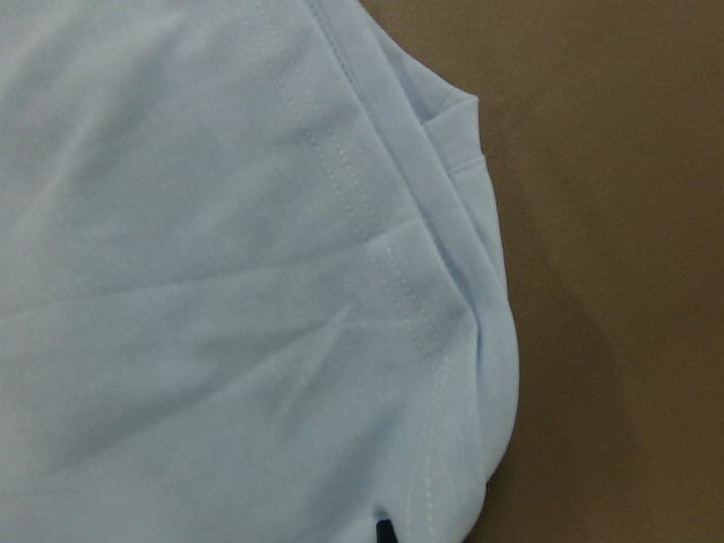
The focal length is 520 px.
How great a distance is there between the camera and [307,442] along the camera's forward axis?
16.1 centimetres

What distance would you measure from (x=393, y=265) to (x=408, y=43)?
0.237 ft

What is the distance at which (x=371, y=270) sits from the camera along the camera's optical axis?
163 millimetres

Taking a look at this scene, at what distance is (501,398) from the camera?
15.8 centimetres

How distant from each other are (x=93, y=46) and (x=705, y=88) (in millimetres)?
197

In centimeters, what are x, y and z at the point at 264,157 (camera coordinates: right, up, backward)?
(-3.2, 3.6, -16.6)

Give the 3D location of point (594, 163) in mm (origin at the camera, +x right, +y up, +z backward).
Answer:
(73, 34, -165)

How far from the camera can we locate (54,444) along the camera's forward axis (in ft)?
0.535

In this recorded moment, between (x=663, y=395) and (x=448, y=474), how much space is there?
7.1 centimetres

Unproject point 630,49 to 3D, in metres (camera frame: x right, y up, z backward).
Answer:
(0.085, 0.070, -0.166)

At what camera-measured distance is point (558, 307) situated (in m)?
0.163

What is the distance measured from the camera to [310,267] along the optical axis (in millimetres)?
164

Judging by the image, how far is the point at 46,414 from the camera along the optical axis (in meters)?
0.163

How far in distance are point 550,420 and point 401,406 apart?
4.6 centimetres

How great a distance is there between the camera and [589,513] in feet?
0.521

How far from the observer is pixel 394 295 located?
163mm

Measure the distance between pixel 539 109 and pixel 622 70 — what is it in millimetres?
29

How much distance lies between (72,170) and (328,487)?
12.9cm
